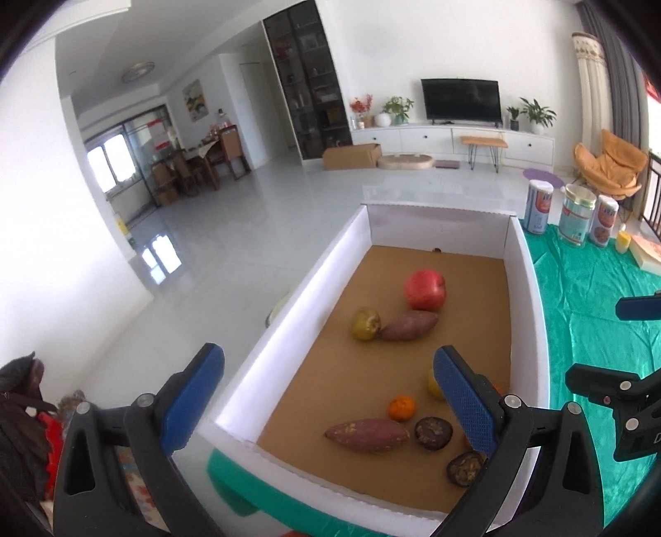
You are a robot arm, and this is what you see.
If a horizontal line swept down the image from its top edge, which would it touch first, the sweet potato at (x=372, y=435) or the large brown-yellow round fruit at (x=366, y=323)?
=> the large brown-yellow round fruit
To make the sweet potato as far from the camera as the red apple, which way would the sweet potato need to move, toward the camera or away from the camera?
=> away from the camera
Treated as a south-up map, would the sweet potato lie to the south of the red apple?
=> no
Under the convention that brightness falls off with distance from the lens in a depth image, which object shows up more dimly, the large brown-yellow round fruit at (x=366, y=323) or the sweet potato?
=> the large brown-yellow round fruit
